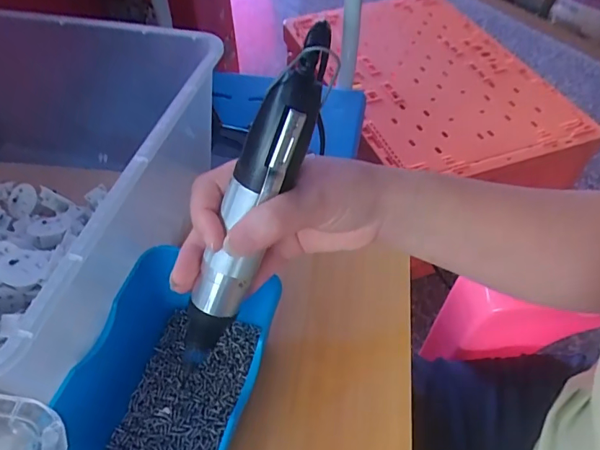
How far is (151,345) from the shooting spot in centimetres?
36.6

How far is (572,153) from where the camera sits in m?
1.049

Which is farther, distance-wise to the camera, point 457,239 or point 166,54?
point 166,54

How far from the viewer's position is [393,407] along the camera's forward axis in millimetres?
324

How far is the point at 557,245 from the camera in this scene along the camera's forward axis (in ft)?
1.038

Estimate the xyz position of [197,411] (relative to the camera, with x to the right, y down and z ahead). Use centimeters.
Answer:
(-7.2, 13.1, 33.4)

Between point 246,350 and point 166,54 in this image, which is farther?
point 166,54

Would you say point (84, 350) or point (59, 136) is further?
point (59, 136)

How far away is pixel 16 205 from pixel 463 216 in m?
0.433

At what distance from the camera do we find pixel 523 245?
12.30 inches

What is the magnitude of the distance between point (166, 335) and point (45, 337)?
0.086 m

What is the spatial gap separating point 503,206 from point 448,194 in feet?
0.143

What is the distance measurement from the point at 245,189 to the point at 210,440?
182 millimetres

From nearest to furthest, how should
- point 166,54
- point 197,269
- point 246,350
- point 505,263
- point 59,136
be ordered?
point 197,269
point 505,263
point 246,350
point 166,54
point 59,136

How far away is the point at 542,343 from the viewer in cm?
45.1

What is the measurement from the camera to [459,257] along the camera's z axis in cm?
31.3

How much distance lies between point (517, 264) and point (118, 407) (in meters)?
0.293

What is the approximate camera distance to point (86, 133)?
1.823ft

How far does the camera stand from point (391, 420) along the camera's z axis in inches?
12.62

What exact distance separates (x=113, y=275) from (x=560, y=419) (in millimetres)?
344

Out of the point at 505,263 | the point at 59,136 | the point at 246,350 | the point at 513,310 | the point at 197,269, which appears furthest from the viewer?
the point at 59,136

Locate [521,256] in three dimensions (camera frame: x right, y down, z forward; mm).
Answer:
(147, 21, 315)

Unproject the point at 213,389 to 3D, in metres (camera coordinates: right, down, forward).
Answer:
(-0.062, 0.119, 0.343)
